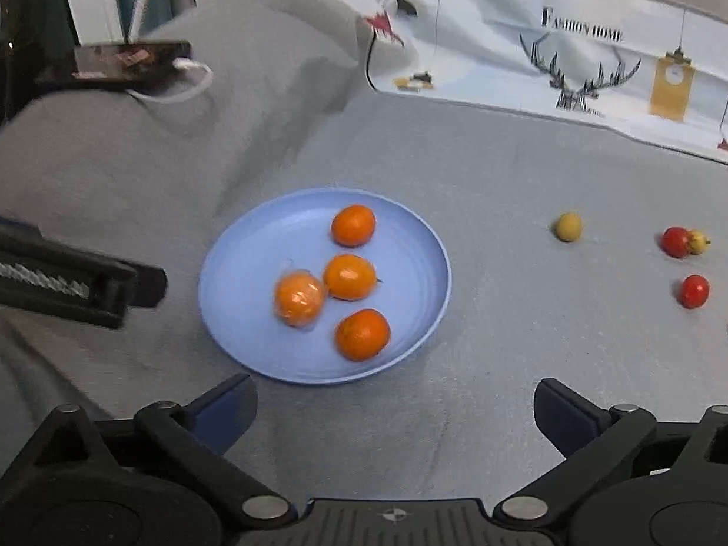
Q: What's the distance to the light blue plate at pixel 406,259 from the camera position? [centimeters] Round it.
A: 37
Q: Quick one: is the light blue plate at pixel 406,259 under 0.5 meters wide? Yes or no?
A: yes
